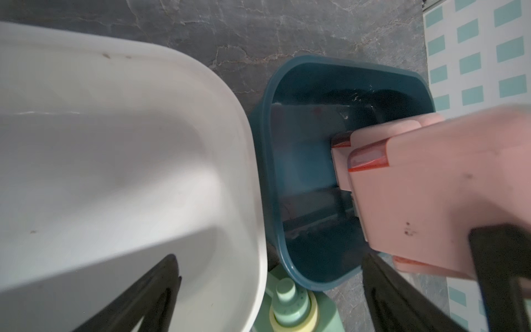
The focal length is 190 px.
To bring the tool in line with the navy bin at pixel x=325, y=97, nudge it right.
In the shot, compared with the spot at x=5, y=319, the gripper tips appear higher.
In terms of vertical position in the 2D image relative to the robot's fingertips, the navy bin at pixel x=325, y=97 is further up.
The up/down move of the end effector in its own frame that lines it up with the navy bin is 5.3 centimetres up.
